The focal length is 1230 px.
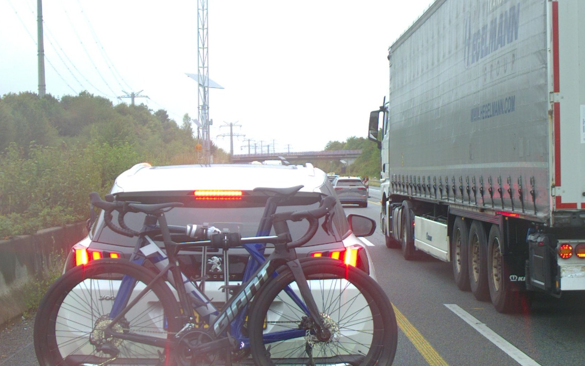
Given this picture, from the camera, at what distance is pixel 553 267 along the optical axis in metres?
10.3

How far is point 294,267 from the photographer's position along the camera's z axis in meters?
5.54

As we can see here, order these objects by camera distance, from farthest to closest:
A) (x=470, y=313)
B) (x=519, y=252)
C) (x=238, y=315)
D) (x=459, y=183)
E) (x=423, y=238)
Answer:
(x=423, y=238) > (x=459, y=183) > (x=470, y=313) > (x=519, y=252) > (x=238, y=315)

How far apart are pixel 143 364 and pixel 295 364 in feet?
2.49

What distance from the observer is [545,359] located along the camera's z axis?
33.6ft

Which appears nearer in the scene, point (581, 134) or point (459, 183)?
point (581, 134)

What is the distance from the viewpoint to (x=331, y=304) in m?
6.11

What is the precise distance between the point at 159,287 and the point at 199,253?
28 centimetres

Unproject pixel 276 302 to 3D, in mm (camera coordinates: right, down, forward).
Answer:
(-71, 536, 5537)

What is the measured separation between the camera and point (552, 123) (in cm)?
1065

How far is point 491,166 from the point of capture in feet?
45.5

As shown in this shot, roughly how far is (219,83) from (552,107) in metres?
54.9

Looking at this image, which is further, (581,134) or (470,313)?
(470,313)

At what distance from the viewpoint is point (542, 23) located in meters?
10.9

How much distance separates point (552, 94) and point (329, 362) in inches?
202

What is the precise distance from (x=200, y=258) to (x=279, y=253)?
368 mm

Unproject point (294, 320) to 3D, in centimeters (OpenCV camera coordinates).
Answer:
(1, 69, 618)

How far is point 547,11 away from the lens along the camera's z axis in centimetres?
1061

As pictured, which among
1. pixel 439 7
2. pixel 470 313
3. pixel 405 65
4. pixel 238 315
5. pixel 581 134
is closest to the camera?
pixel 238 315

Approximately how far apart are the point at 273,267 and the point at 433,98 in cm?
1350

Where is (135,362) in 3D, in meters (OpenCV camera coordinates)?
(-0.79, 0.89, 6.16)

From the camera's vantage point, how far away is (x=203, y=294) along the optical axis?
19.8 ft

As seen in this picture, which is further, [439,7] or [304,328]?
[439,7]
